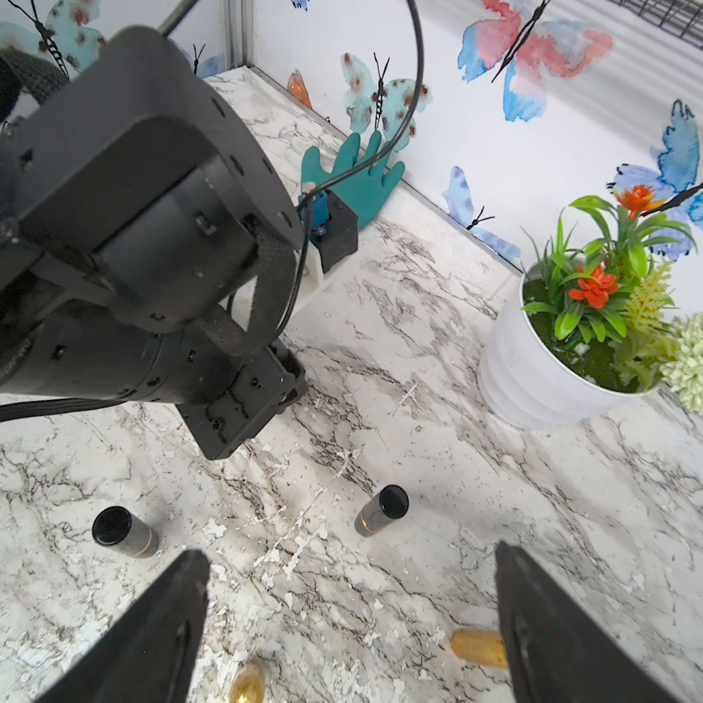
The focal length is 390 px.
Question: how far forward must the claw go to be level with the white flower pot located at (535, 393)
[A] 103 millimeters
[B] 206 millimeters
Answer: B

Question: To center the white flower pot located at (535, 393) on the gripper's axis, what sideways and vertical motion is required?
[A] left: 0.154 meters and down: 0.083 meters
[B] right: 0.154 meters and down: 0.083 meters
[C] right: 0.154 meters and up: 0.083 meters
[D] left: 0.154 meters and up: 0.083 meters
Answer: B

